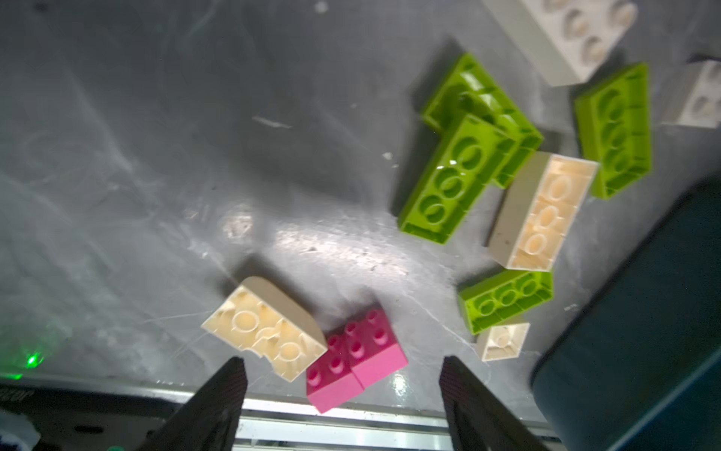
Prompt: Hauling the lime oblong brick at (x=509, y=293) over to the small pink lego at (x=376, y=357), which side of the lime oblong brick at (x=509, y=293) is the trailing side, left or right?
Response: Right

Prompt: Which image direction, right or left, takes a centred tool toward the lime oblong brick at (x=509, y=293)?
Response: Right

